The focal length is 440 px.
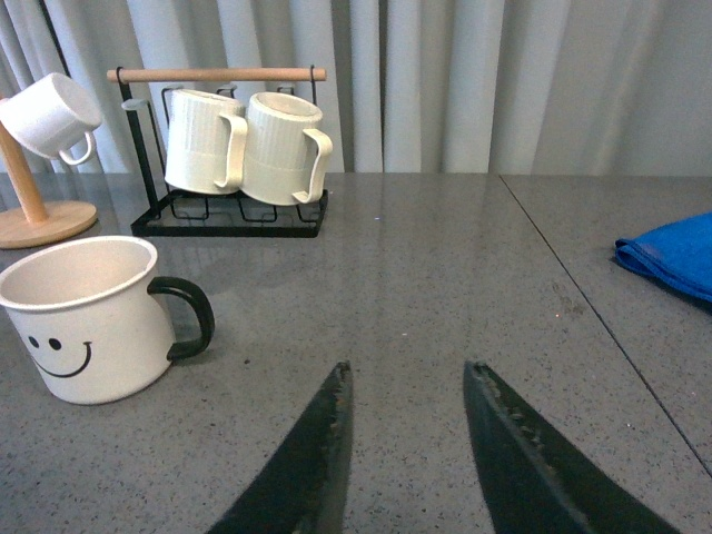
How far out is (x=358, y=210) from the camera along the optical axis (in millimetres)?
565

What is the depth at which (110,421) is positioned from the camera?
276mm

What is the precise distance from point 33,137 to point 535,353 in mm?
508

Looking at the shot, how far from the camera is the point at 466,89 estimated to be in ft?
2.063

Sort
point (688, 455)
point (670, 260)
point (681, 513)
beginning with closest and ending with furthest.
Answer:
1. point (681, 513)
2. point (688, 455)
3. point (670, 260)

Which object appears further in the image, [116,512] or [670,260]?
[670,260]

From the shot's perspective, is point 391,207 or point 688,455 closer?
point 688,455

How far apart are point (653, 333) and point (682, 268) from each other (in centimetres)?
8.9

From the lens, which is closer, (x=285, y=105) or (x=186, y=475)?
(x=186, y=475)

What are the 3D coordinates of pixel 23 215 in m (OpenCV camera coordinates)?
(-0.398, -0.069, 0.525)

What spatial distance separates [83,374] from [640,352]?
38.4 cm

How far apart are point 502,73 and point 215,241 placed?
0.467 m

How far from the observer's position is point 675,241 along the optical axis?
42.2cm

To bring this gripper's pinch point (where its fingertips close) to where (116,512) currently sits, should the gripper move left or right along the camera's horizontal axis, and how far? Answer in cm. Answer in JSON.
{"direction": "left", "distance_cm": 13.2}

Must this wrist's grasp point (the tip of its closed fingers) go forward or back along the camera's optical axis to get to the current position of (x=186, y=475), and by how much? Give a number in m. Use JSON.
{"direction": "forward", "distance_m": 0.144}

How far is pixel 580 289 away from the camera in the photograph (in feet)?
1.326

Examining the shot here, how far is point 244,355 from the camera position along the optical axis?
328mm

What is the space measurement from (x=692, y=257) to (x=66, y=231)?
642mm

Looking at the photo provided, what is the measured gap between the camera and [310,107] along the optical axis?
442mm

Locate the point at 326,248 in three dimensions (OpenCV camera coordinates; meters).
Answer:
(-0.032, -0.025, 0.475)

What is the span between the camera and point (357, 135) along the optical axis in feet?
2.200

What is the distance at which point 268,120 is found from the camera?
15.98 inches

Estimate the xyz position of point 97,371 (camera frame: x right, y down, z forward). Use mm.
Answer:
(-157, 60, 267)

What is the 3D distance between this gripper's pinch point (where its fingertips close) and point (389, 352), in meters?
0.235

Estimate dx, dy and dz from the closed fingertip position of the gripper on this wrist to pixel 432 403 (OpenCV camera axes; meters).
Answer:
(0.041, 0.063, 0.188)

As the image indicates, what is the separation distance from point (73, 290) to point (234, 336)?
11.5cm

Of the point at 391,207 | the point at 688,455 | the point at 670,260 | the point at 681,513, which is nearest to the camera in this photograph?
the point at 681,513
